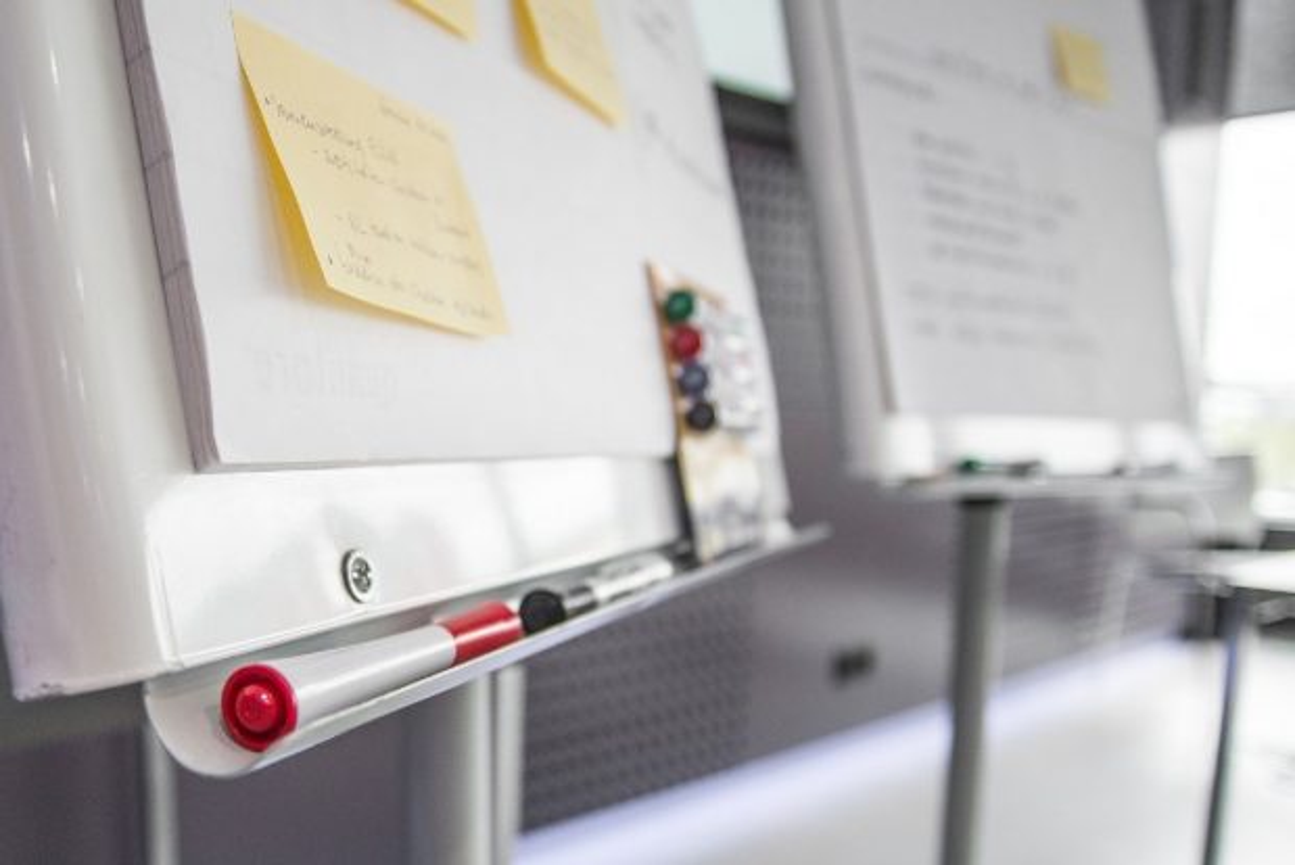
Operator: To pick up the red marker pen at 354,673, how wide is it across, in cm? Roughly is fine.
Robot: roughly 2 centimetres
